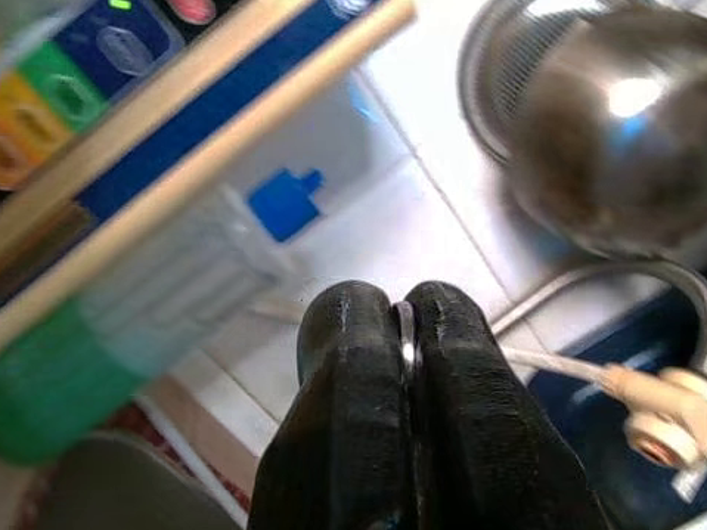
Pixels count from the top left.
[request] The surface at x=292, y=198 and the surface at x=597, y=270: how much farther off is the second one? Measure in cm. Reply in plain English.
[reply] Depth difference is 21.0 centimetres.
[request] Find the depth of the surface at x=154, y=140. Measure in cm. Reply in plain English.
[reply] Somewhere near 24.8 centimetres.
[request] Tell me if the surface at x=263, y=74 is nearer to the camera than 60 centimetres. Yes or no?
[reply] Yes.
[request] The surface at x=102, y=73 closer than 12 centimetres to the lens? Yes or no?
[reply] No.
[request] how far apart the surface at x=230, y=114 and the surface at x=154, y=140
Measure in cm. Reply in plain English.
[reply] That's roughly 3.4 centimetres.
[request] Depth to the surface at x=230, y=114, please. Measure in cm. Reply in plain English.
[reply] It's 25.1 centimetres away.
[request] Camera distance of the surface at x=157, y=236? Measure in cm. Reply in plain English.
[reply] 27.0 centimetres from the camera.
